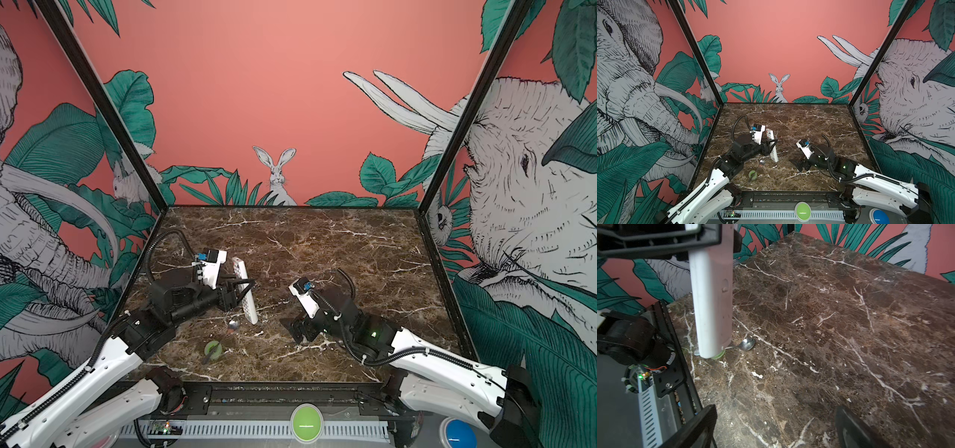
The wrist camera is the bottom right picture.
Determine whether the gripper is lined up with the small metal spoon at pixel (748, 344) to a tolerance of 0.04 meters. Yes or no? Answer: No.
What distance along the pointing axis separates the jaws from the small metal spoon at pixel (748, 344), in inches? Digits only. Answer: 9.3
